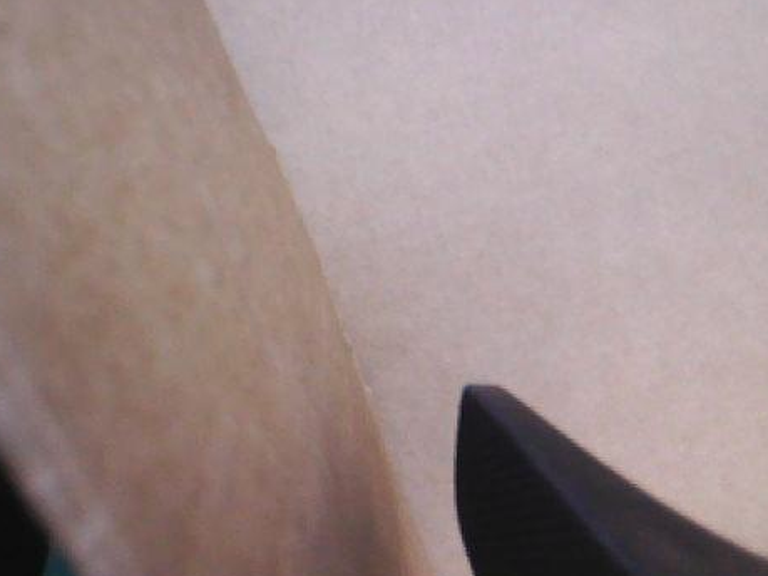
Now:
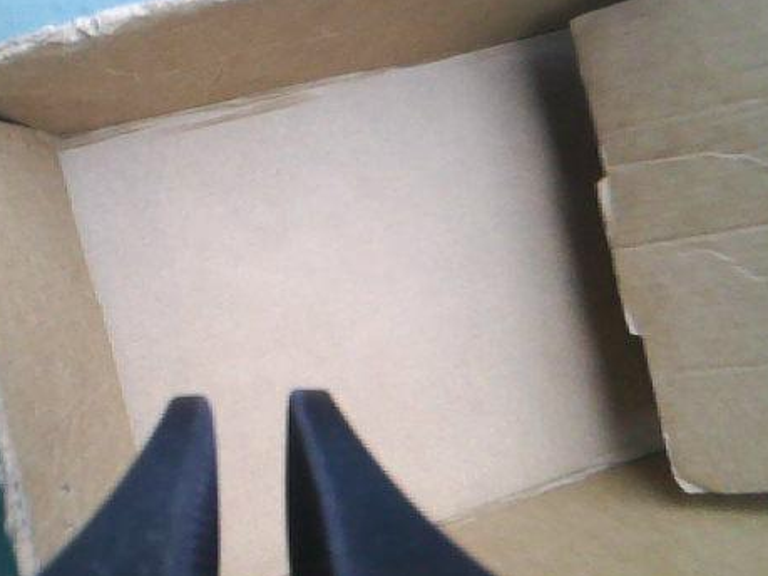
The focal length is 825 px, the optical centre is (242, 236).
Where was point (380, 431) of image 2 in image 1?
out of view
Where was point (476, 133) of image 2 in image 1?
out of view
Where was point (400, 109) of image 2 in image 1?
out of view
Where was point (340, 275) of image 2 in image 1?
out of view
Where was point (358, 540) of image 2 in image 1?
on the gripper
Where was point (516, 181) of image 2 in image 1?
out of view
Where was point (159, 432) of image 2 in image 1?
on the gripper
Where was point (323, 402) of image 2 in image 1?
on the gripper
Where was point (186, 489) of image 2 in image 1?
on the gripper
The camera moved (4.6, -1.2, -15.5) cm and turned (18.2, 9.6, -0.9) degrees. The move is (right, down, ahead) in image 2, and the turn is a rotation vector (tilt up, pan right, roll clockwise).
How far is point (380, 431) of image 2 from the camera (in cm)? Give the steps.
Same point in image 1: out of view, so can't triangulate
Depth ≈ 30.4 cm
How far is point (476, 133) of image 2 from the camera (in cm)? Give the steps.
Same point in image 1: out of view, so can't triangulate
Depth ≈ 31.5 cm
